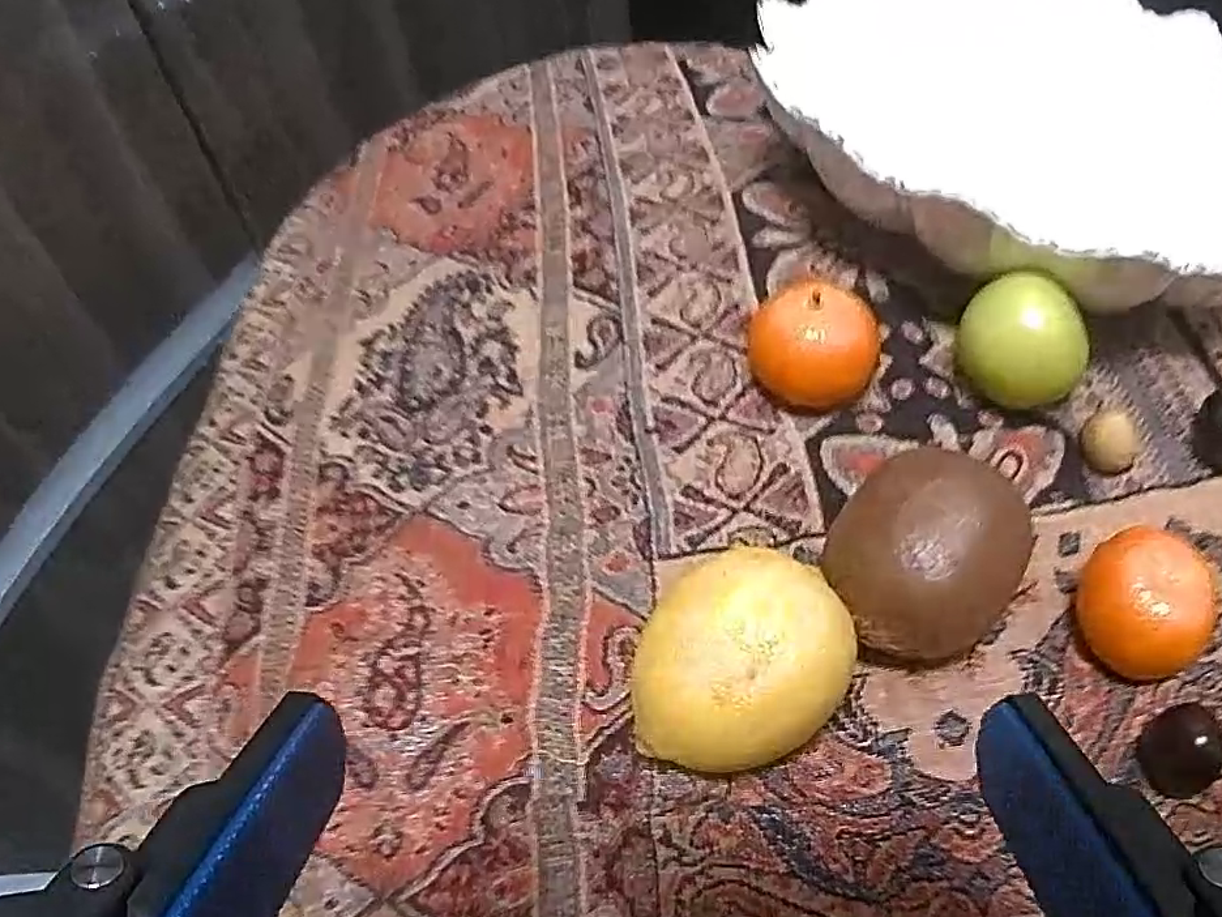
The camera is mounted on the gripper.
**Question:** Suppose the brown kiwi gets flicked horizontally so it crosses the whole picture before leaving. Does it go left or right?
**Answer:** Left

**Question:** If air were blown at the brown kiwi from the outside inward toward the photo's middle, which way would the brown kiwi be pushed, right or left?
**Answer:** Left

